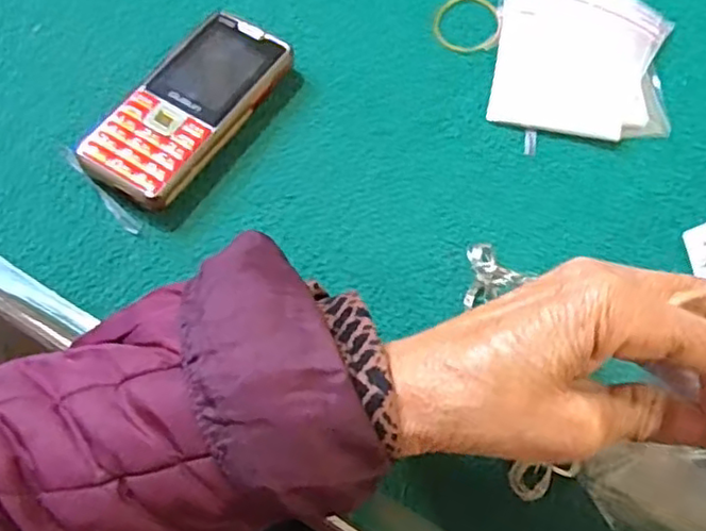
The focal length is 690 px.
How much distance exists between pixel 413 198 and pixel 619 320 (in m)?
0.17

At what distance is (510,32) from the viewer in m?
0.43

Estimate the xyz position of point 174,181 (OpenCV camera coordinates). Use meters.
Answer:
(-0.092, -0.043, 0.358)

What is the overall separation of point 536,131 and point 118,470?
284mm

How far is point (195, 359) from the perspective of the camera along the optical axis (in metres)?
0.25

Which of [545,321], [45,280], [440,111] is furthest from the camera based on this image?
[440,111]

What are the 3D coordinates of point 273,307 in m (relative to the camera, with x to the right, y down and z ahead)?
(-0.029, 0.015, 0.252)

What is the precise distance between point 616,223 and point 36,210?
30.6 centimetres

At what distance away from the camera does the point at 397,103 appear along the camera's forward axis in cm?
40.5

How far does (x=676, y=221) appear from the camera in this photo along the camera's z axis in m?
0.37

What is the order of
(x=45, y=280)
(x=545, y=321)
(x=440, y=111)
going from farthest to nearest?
(x=440, y=111) → (x=45, y=280) → (x=545, y=321)

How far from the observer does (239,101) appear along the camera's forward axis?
1.256 ft

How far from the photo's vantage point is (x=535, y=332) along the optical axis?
0.23 m

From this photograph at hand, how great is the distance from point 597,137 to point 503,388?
0.22 metres

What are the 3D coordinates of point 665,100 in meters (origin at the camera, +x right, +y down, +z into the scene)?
(0.179, -0.094, 0.411)

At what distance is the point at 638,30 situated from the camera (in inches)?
16.93

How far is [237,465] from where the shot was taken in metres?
0.23

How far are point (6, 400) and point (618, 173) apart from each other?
32.2 cm

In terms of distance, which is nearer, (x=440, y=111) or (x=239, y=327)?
(x=239, y=327)

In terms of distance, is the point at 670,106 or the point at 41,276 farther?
the point at 670,106

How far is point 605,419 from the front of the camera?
0.23 metres

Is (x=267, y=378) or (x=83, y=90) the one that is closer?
(x=267, y=378)

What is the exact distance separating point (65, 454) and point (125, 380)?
3.4 cm
